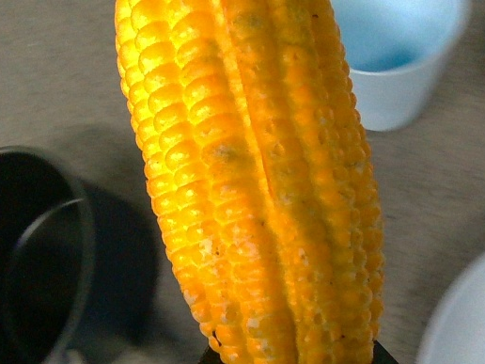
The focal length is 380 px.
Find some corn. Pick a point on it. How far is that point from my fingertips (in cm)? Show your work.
Where the fingertips would meet: at (287, 314), depth ~ 10.0 cm
Corn: at (252, 143), depth ~ 6.7 cm
Ahead = object depth - fingertip depth = 6.7 - 10.0 = -3.3 cm
Right of the fingertips ~ -0.9 cm
Down from the fingertips ~ -3.8 cm
Total distance = sqrt(ahead**2 + right**2 + down**2) = sqrt((-3.3)**2 + (-0.9)**2 + (-3.8)**2) = 5.1 cm
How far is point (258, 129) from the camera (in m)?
0.067
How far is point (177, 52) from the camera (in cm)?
7.0
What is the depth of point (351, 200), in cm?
7.1
